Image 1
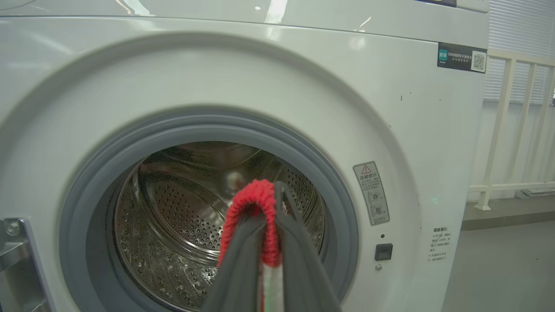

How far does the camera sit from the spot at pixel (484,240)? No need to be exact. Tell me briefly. Depth: 43 inches.
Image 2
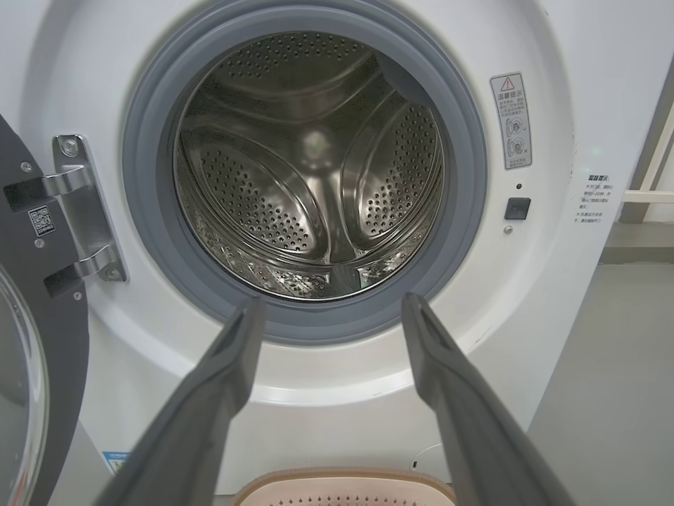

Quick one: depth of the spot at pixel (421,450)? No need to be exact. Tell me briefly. Maybe 18 inches.
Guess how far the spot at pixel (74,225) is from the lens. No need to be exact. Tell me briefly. About 12 inches from the camera.
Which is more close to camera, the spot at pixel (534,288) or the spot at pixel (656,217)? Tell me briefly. It looks like the spot at pixel (534,288) is nearer.
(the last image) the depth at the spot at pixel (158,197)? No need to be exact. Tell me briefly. I'd estimate 12 inches.
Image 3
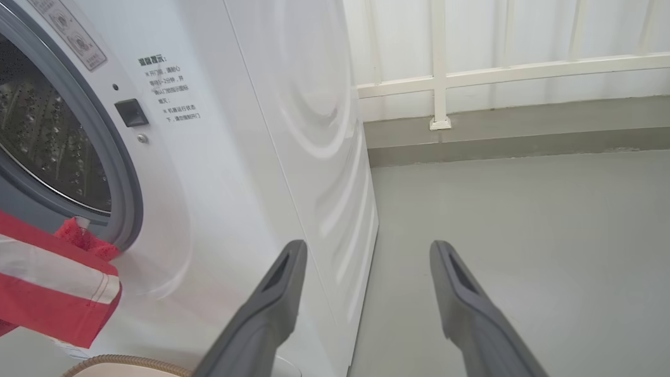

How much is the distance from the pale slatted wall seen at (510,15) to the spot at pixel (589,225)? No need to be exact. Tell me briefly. It comes to 27 inches.
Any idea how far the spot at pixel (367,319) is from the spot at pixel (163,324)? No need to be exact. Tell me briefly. ~14 inches
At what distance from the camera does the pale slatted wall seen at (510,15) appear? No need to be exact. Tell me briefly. It's 38 inches away.
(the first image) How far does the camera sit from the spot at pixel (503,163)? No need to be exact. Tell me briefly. About 47 inches from the camera.
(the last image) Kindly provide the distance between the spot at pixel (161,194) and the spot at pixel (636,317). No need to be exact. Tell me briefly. Approximately 29 inches.
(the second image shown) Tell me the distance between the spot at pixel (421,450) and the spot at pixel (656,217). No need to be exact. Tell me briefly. Approximately 56 inches.
